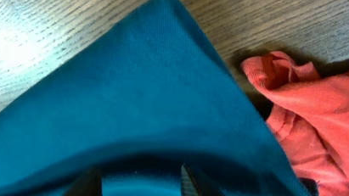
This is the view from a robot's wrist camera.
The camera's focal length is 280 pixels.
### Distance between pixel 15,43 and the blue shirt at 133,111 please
0.095 meters

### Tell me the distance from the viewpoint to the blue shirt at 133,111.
0.163 meters

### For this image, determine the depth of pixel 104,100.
0.161 meters

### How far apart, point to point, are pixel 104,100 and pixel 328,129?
0.122 meters

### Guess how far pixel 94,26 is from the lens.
0.164 meters

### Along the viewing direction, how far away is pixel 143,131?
0.169 meters

